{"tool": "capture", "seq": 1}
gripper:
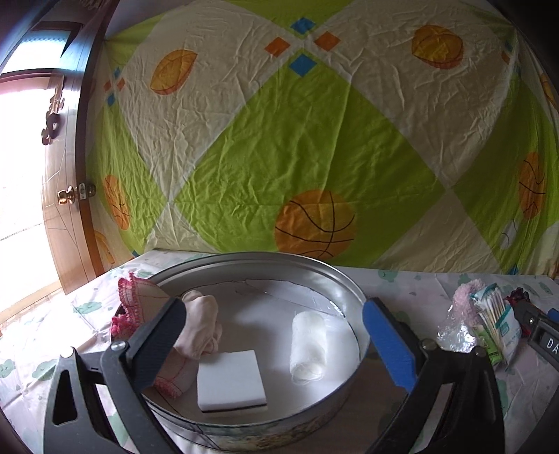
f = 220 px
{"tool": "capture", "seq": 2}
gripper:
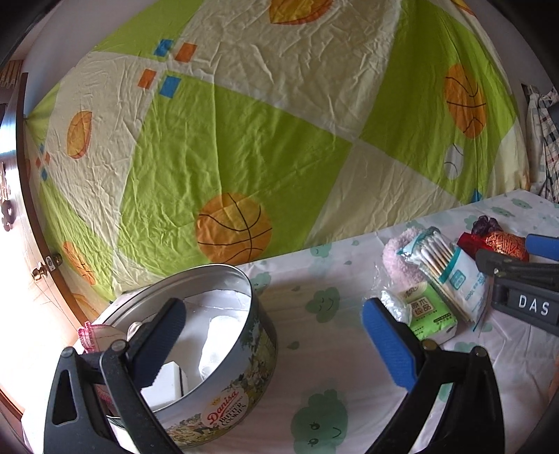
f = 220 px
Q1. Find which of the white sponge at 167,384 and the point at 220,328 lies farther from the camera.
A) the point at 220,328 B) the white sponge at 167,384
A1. A

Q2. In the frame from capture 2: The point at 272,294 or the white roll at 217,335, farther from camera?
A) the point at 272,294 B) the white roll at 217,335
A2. A

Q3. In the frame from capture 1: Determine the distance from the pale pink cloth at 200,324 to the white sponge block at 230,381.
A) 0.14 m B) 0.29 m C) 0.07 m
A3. C

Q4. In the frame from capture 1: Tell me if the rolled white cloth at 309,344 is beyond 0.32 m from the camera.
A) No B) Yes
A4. A

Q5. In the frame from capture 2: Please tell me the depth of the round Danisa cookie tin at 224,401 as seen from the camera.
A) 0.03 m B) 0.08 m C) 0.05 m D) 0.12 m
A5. D

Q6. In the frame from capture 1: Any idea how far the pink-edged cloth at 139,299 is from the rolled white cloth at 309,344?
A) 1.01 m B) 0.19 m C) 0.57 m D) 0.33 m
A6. B

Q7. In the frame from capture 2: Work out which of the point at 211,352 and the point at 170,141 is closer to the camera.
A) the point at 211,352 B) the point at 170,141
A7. A

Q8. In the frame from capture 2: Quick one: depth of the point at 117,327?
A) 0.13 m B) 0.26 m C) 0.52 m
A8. B

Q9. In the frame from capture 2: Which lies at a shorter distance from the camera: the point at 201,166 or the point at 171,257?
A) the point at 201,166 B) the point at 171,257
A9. A

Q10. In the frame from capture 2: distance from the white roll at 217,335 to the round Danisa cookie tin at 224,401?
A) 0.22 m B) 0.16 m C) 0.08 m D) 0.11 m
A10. C

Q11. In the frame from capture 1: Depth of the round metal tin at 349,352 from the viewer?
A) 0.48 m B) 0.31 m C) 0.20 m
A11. C

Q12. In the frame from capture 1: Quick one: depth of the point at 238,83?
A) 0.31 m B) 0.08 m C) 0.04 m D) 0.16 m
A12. A

